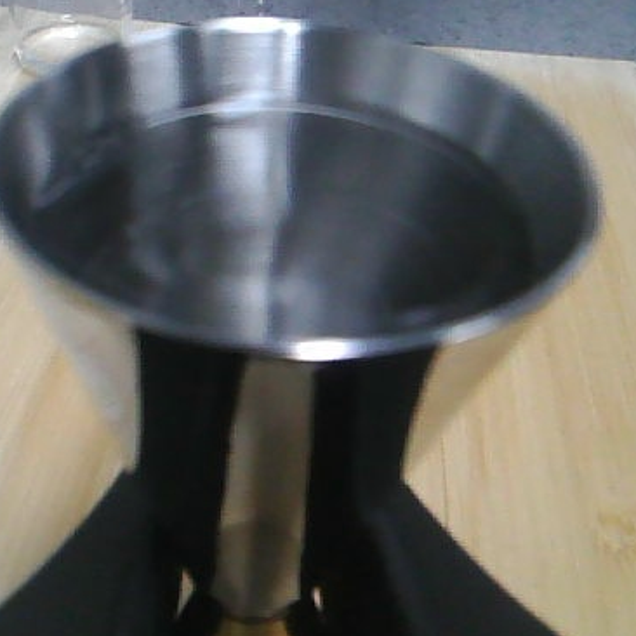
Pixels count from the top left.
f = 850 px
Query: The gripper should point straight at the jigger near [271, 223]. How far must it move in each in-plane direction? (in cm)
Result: 0.2 cm right; 3.5 cm up
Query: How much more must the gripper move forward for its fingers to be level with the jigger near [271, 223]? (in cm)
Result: 0.9 cm
